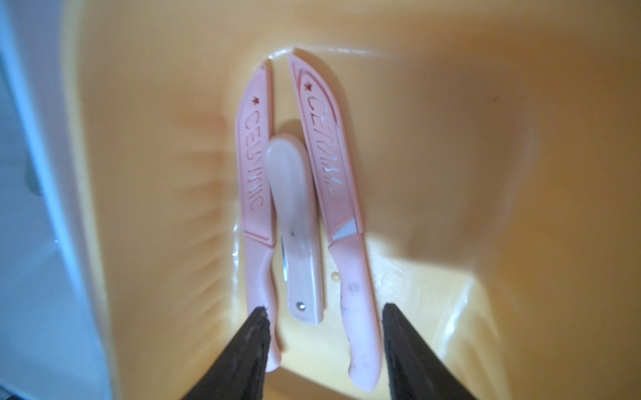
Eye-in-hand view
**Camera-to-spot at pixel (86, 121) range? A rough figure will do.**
Around 3 inches.

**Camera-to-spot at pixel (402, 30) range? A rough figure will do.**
Around 4 inches.

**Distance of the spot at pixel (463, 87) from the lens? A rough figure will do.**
Around 4 inches.

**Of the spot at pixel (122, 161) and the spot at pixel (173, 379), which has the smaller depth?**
The spot at pixel (122, 161).

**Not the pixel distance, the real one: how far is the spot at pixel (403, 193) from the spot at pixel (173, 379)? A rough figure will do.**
Around 7 inches.

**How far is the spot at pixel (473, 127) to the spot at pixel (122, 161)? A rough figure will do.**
Around 6 inches.

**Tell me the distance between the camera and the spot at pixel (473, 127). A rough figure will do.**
Around 4 inches.

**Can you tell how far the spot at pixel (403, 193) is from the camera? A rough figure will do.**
Around 4 inches.

